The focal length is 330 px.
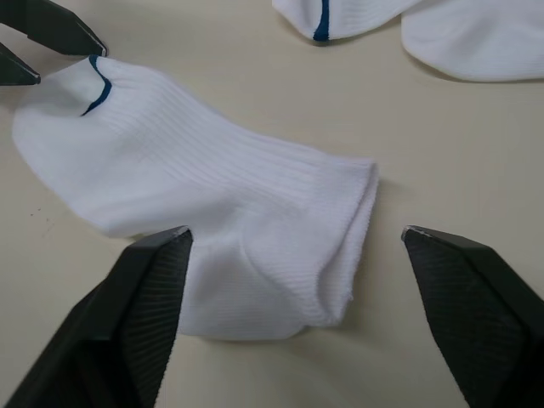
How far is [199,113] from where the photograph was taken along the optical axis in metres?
0.156

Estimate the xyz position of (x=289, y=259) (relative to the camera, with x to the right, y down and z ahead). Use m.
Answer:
(0.006, 0.018, 0.106)

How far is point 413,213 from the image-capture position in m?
0.112

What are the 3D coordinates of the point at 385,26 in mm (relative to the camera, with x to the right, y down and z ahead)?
(58, -89, 166)

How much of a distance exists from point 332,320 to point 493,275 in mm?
48

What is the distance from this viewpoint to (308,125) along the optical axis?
0.486 feet

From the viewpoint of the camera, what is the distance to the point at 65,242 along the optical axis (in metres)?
0.149

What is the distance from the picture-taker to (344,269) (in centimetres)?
10.2

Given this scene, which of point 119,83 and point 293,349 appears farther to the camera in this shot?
point 119,83

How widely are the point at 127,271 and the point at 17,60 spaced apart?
0.175 meters

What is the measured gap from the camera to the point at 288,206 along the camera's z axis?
0.120 metres

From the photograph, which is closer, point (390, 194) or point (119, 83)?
point (390, 194)

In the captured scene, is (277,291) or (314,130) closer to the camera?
(277,291)

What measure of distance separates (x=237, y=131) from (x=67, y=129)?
0.308 feet

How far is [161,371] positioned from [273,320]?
0.042m

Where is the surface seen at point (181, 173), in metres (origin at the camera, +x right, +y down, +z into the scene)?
(-0.039, -0.012, 0.143)

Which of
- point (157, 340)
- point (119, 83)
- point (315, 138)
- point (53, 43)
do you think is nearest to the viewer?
point (157, 340)

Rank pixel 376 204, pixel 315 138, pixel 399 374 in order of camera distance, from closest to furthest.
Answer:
pixel 399 374, pixel 376 204, pixel 315 138

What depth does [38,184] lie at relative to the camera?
0.173 meters

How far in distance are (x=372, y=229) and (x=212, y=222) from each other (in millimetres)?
59

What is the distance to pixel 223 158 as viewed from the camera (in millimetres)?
140

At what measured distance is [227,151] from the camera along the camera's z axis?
142 millimetres

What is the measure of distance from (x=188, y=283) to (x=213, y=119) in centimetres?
7.7
